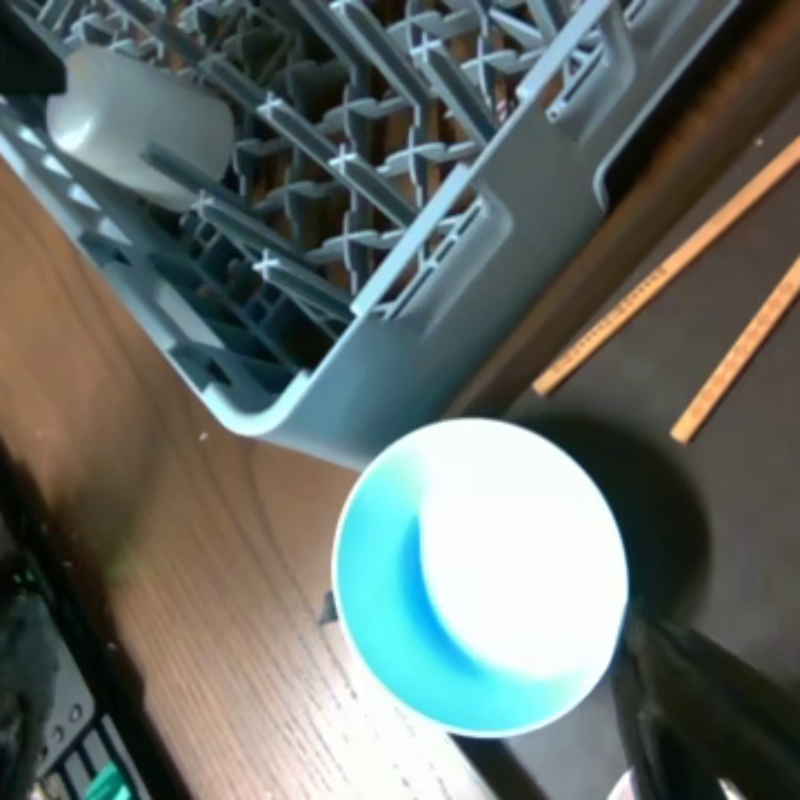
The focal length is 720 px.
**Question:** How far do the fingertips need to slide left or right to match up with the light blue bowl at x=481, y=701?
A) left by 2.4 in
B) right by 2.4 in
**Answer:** B

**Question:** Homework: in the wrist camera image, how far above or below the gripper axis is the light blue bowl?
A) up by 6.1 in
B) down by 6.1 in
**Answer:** B

